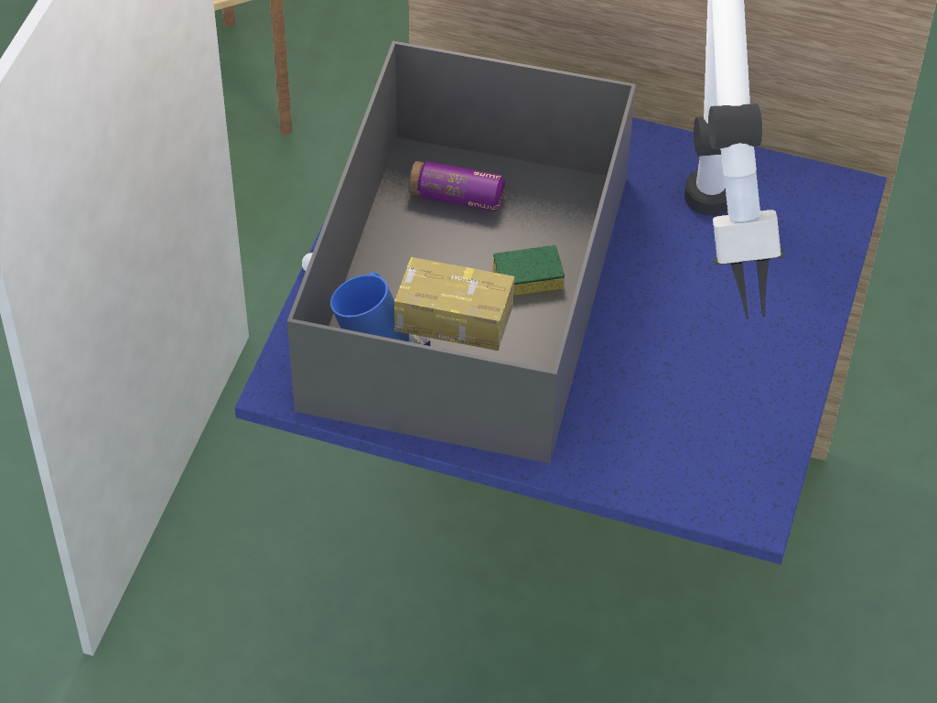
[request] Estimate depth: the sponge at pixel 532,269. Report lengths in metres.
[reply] 3.51m
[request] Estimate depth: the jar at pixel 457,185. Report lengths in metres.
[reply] 3.60m
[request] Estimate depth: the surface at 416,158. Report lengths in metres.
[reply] 3.70m
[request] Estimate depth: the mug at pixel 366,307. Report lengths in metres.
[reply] 3.35m
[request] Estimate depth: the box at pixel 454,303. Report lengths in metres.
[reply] 3.25m
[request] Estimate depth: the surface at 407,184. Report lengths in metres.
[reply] 3.67m
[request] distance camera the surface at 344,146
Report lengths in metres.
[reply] 4.98m
